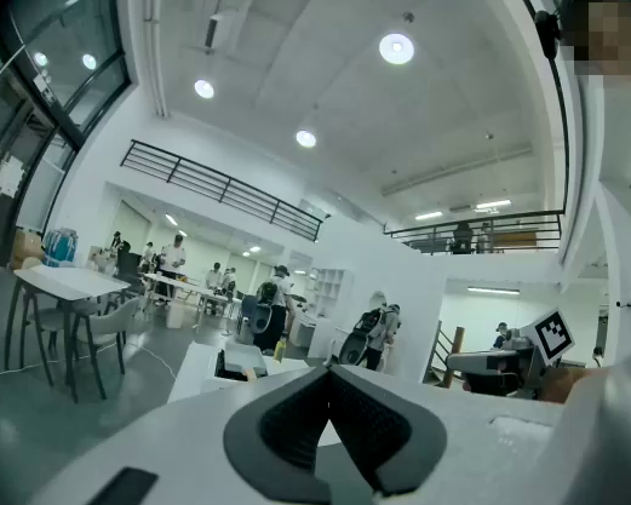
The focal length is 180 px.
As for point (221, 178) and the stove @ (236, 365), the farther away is point (221, 178).
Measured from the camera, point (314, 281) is 4.60m away.
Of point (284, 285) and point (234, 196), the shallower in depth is point (284, 285).
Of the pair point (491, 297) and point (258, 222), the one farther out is point (258, 222).
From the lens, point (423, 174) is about 5.70m away.
